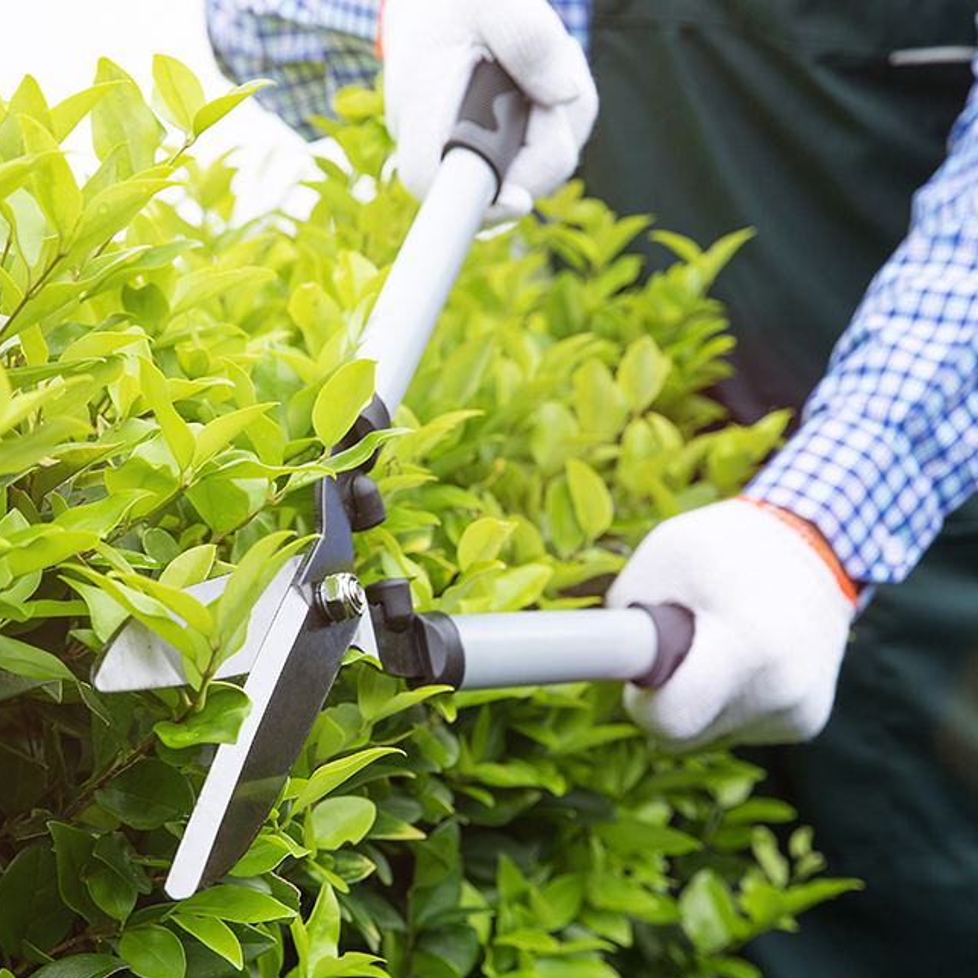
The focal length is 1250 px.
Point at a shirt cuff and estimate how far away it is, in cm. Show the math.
Location: (857, 493)
Endpoints: (791, 440), (925, 549)
Size in the image = sqrt((925 - 791)**2 + (549 - 440)**2) = 173 px
Physical size ~ 9.4 cm
Distance = focal length * physical size / size in the image = 1250 * 9.4 / 173 = 67.9 cm
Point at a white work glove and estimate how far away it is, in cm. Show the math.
Location: (741, 624)
Endpoints: (735, 499), (747, 739)
Size in the image = sqrt((747 - 735)**2 + (739 - 499)**2) = 240 px
Physical size ~ 12.4 cm
Distance = focal length * physical size / size in the image = 1250 * 12.4 / 240 = 64.6 cm
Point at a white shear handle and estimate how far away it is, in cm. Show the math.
Location: (443, 230)
Endpoints: (376, 394), (507, 75)
Size in the image = sqrt((507 - 376)**2 + (394 - 75)**2) = 345 px
Physical size ~ 15.3 cm
Distance = focal length * physical size / size in the image = 1250 * 15.3 / 345 = 55.4 cm
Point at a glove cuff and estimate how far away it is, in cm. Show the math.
Location: (811, 543)
Endpoints: (738, 496), (857, 590)
Size in the image = sqrt((857 - 738)**2 + (590 - 496)**2) = 152 px
Physical size ~ 8.1 cm
Distance = focal length * physical size / size in the image = 1250 * 8.1 / 152 = 66.6 cm
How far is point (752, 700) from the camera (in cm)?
64.8
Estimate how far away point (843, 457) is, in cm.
67.4
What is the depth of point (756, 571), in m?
0.65
